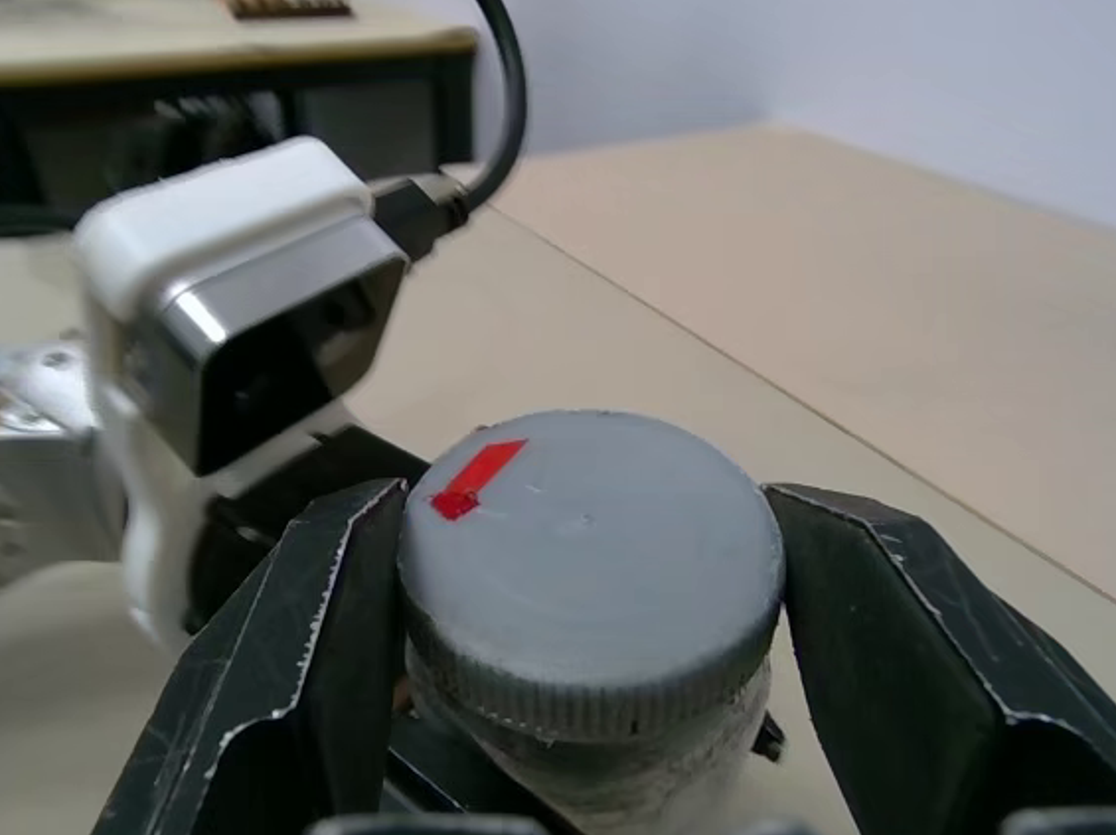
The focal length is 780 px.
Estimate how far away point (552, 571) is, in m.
0.088
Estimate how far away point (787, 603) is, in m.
0.097
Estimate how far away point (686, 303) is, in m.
0.458
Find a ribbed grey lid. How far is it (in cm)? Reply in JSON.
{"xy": [593, 553], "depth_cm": 9.0}
